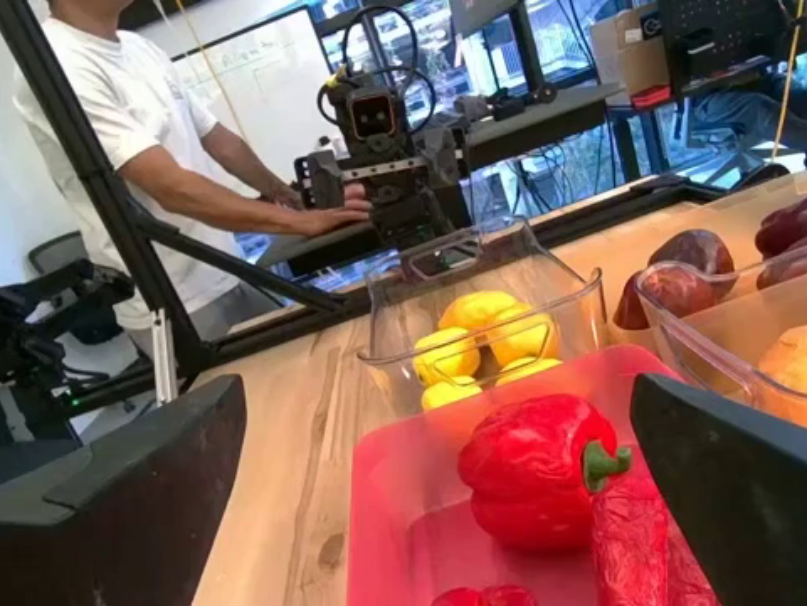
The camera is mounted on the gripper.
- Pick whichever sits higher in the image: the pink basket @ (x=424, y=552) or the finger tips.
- the finger tips
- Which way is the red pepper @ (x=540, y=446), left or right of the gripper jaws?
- right
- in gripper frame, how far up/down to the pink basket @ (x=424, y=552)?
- 19.8 cm down
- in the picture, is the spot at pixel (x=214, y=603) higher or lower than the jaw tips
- lower
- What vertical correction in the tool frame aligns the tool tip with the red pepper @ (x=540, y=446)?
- 10.6 cm down
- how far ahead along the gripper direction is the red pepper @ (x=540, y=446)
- 13.6 cm
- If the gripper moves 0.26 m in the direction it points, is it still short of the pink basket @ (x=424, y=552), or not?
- no
